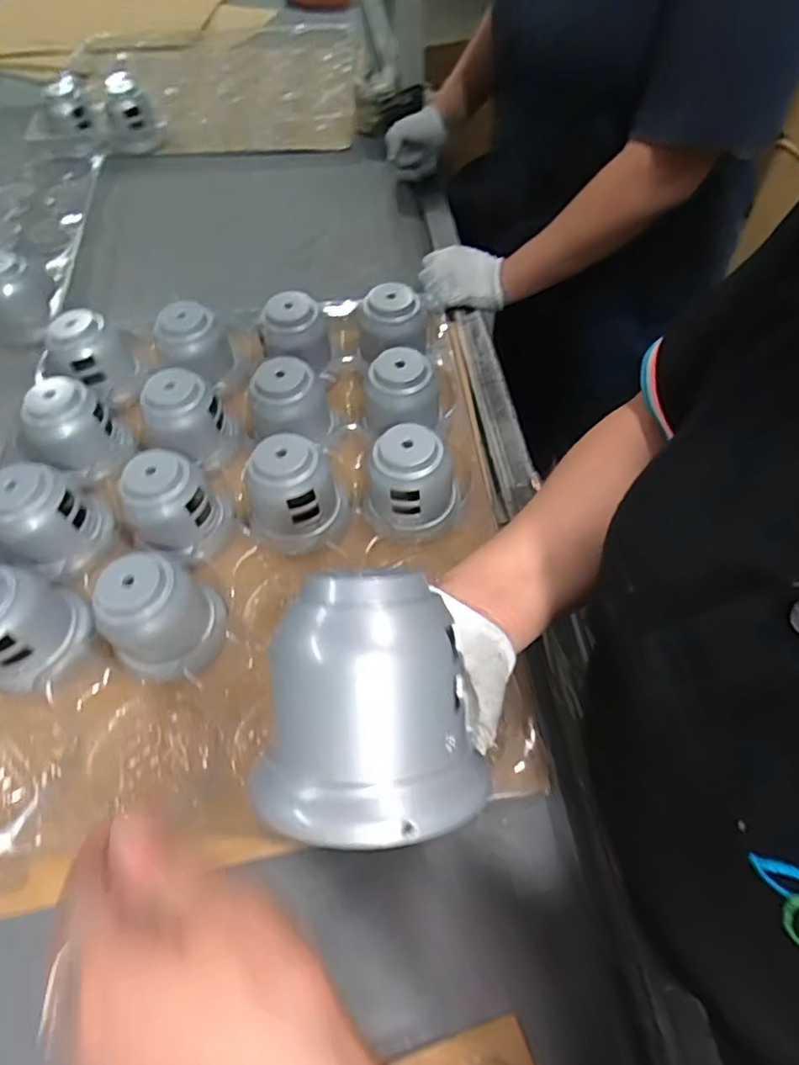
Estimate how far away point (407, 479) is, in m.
0.495
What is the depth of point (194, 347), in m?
0.615
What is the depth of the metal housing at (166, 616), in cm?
46.1
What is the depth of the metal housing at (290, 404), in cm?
58.0
